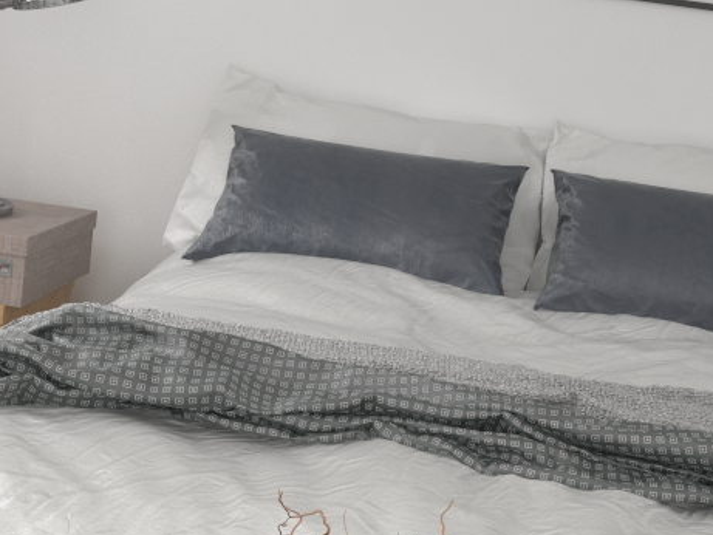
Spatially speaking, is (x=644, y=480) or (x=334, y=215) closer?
(x=644, y=480)

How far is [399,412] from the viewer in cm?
236

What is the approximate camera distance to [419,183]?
11.7 ft

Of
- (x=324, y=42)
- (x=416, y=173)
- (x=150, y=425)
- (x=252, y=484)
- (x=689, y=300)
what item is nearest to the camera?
(x=252, y=484)

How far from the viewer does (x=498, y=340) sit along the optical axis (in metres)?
3.18

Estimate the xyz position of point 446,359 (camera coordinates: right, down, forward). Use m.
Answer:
(0.18, 0.18, 2.74)

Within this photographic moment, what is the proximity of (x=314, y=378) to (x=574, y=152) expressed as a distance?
1.59 meters

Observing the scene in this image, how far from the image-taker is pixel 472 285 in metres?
3.43

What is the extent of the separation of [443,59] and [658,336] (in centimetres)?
117

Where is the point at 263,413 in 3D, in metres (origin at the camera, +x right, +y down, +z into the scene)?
(-0.15, 0.24, 2.32)

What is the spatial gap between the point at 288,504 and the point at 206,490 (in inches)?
5.1

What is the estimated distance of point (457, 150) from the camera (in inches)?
150

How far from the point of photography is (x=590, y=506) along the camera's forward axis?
2.11m

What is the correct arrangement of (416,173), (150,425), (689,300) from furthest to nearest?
(416,173)
(689,300)
(150,425)

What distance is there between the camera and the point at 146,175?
13.9ft

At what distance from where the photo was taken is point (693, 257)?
11.1 feet

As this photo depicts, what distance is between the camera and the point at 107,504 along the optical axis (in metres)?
2.03

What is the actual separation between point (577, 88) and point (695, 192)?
1.93 ft

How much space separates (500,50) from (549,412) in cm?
181

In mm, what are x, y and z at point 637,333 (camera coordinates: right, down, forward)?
(689, 162, 3321)

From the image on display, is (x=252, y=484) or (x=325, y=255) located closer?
(x=252, y=484)

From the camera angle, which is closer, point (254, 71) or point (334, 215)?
point (334, 215)

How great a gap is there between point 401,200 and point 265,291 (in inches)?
18.7
